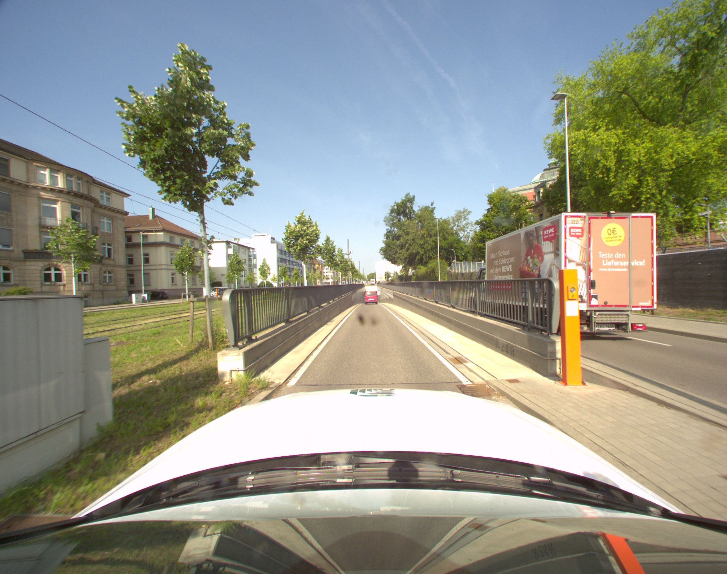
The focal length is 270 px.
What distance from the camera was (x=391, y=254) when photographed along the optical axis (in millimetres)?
72673

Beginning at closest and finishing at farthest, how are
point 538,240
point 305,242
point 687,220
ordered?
point 538,240, point 305,242, point 687,220

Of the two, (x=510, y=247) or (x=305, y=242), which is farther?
(x=305, y=242)

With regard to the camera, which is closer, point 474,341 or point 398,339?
point 474,341

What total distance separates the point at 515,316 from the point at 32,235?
154ft

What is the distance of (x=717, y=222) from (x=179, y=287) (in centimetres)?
6986

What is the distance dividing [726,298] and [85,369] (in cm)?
1546

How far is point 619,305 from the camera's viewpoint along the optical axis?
589 centimetres

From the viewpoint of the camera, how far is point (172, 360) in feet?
16.9

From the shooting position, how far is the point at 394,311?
743 inches

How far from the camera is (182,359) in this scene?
528cm

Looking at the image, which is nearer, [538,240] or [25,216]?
[538,240]

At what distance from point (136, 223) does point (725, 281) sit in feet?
232

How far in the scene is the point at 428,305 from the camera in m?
13.1

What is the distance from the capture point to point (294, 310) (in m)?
8.26

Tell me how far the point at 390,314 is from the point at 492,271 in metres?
7.98

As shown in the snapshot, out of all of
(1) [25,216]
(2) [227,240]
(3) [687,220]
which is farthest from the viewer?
(2) [227,240]

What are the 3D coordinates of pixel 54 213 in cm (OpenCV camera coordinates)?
(-3637, -816, 3150)

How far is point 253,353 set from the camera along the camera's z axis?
187 inches

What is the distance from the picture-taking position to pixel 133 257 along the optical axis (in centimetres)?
4876

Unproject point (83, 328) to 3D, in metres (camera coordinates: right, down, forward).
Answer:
(-2.59, 0.39, 2.47)

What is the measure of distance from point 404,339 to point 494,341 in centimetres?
253

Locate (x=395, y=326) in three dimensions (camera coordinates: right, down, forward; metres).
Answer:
(1.04, 1.62, 10.71)
